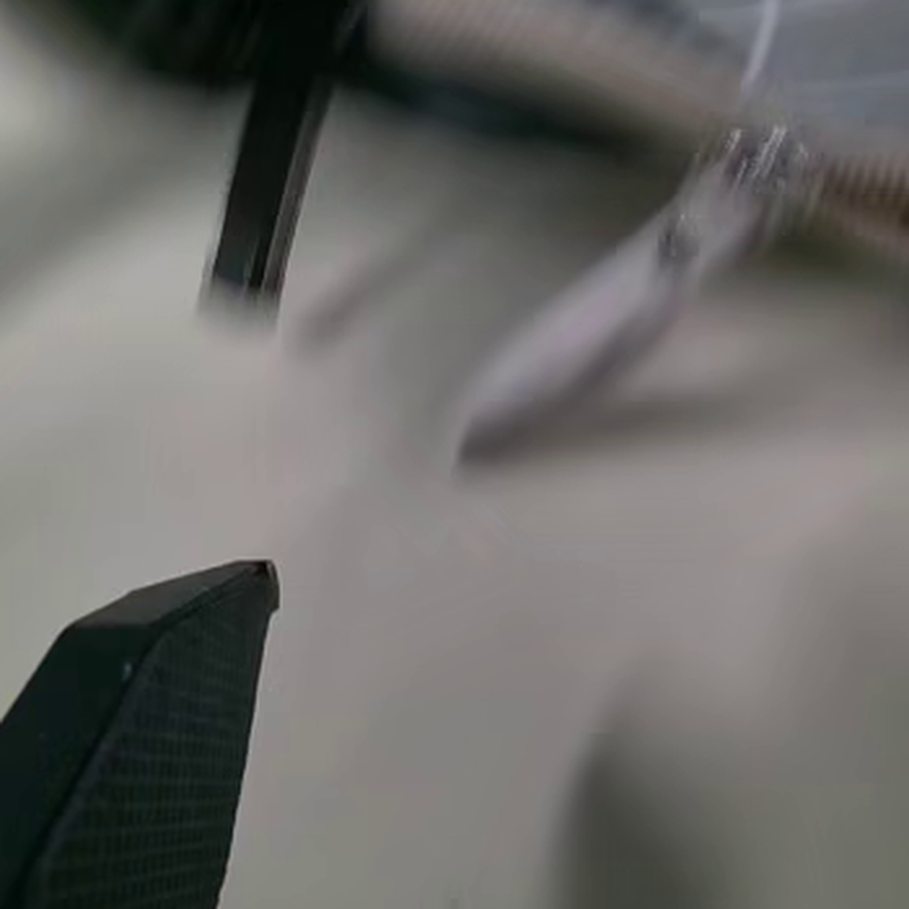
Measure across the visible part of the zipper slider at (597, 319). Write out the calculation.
True size ≈ 6.7 cm
Opposite edges: (461, 438), (802, 143)
Apparent size = √((802 − 461)² + (438 − 143)²) = 451 px
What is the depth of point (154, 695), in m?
0.072
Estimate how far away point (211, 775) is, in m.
0.083
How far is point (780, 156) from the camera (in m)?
0.130
